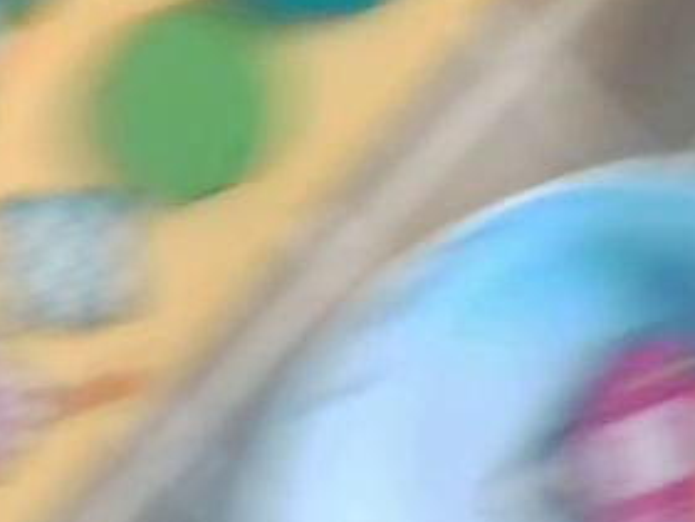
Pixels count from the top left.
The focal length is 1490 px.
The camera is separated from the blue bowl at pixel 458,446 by 26.9 cm.
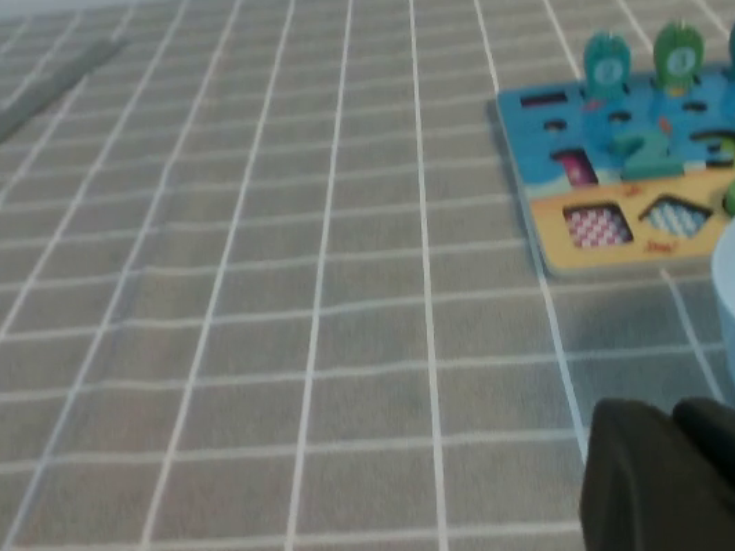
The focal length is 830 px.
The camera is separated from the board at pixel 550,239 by 35.1 cm.
